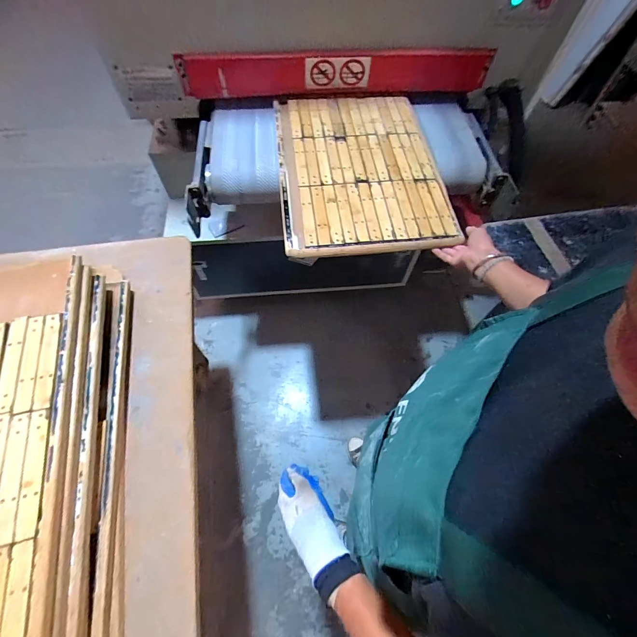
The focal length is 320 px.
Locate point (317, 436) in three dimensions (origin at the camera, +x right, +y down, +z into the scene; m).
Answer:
(-0.003, 0.516, 1.406)

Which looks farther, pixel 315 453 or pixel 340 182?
pixel 315 453

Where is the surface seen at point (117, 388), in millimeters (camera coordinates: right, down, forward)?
(-407, 141, 646)

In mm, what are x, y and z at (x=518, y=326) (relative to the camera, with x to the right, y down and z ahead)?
(172, 7, 276)

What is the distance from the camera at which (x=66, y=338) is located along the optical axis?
0.599 metres

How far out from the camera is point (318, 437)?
1.401 m

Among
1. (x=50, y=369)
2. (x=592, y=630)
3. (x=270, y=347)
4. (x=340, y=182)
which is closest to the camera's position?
(x=592, y=630)

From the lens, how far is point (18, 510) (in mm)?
465

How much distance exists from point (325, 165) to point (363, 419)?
104.4cm

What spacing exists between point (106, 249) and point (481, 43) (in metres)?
1.161

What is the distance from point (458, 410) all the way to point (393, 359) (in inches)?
56.50

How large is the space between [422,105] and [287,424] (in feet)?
4.268

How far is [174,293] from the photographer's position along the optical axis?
2.688 feet

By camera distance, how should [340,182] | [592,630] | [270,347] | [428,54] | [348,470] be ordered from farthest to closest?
1. [270,347]
2. [348,470]
3. [428,54]
4. [340,182]
5. [592,630]

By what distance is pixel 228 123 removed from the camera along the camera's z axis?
1.012 m

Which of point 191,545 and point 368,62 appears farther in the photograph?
point 368,62

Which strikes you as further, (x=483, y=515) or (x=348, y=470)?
(x=348, y=470)

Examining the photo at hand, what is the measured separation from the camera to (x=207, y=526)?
1.185 m

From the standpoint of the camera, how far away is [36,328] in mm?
603

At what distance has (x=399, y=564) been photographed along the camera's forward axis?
0.727ft

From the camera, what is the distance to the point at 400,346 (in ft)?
5.453

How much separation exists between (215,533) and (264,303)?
99.7 centimetres

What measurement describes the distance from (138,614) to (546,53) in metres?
1.646
